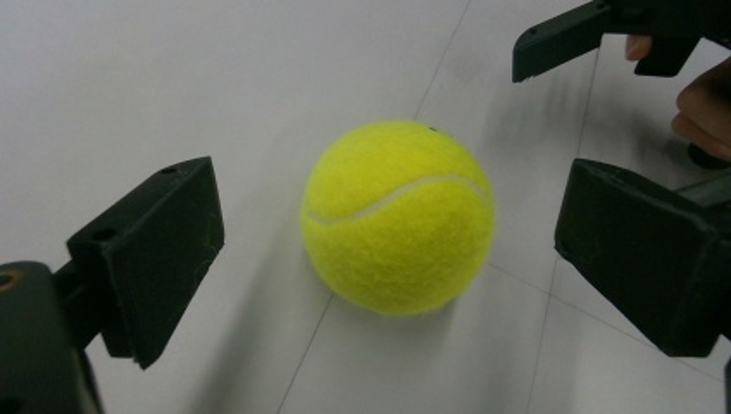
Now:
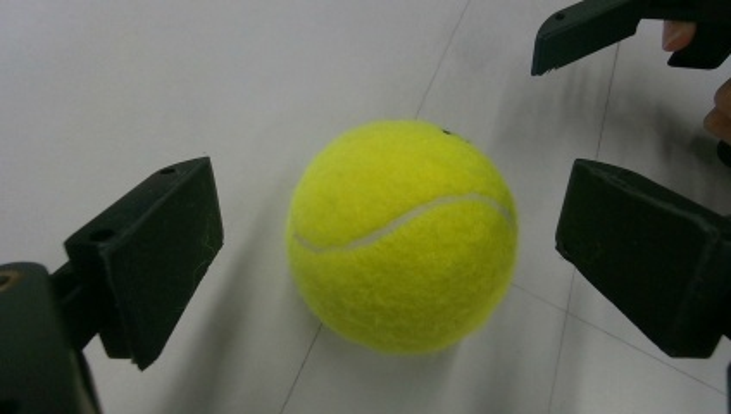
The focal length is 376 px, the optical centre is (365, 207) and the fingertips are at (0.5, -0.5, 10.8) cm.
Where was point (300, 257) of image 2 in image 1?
[314, 230]
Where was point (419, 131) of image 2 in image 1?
[410, 128]
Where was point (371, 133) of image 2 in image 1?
[371, 130]
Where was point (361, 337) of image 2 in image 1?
[363, 295]
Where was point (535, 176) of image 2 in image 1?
[520, 175]
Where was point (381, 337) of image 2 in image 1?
[380, 292]
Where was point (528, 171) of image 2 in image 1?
[513, 171]
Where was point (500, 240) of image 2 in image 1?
[476, 213]
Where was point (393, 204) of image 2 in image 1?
[387, 182]
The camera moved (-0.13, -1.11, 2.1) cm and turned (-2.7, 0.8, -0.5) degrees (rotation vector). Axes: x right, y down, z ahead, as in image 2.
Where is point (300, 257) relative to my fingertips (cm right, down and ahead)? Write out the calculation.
Match in image 1: (314, 230)
Lens distortion: small
With the camera's turn undone = (314, 230) rotated by (2.7, -0.8, 0.5) degrees = (309, 212)
Parallax in y = 212 - 257 = -45 px
Pixels from centre = 212 - 207 = 5 px
Depth = (focal length * move down - pixels from centre * move ahead) / parallax = (376 * (-1.11) - 5 * 2.1) / (-45) = (-417.36 - 10.5) / (-45) = -427.86 / (-45) = 9.5 cm
Right of the camera = (x - centre x) * depth / focal length = (300 - 365) * 9.5 / 376 = -1.6 cm
Down from the camera = (y - centre y) * depth / focal length = (257 - 207) * 9.5 / 376 = 1.3 cm
From the fingertips = (right, down, depth) - fingertips = (-1.6, 1.3, 9.5) - (0.5, -0.5, 10.8) = (-2.1, 1.8, -1.3) cm
Between the fingers? maybe
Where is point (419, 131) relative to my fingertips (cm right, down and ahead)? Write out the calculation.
Match in image 1: (410, 128)
Lens distortion: small
With the camera's turn undone = (410, 128) rotated by (2.7, -0.8, 0.5) degrees = (406, 110)
Parallax in y = 110 - 131 = -21 px
Pixels from centre = 110 - 207 = -97 px
Depth = (focal length * move down - pixels from centre * move ahead) / parallax = (376 * (-1.11) - (-97) * 2.1) / (-21) = (-417.36 - (-203.7)) / (-21) = -213.66 / (-21) = 10.2 cm
Right of the camera = (x - centre x) * depth / focal length = (419 - 365) * 10.2 / 376 = 1.5 cm
Down from the camera = (y - centre y) * depth / focal length = (131 - 207) * 10.2 / 376 = -2.1 cm
From the fingertips = (right, down, depth) - fingertips = (1.5, -2.1, 10.2) - (0.5, -0.5, 10.8) = (1.0, -1.6, -0.6) cm
Between the fingers? maybe
